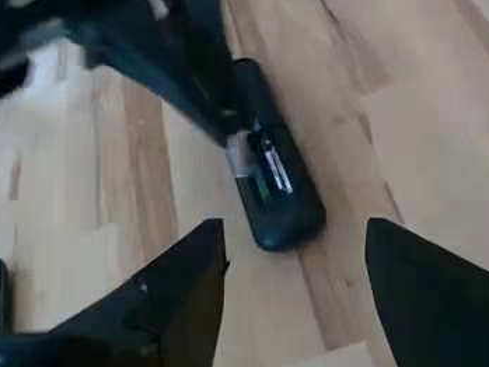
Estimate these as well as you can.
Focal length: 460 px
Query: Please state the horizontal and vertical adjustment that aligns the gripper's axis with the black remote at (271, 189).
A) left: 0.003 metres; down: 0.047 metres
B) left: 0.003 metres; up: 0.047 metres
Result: A) left: 0.003 metres; down: 0.047 metres
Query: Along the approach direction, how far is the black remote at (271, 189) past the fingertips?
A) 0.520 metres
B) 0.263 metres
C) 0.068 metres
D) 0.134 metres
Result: D) 0.134 metres
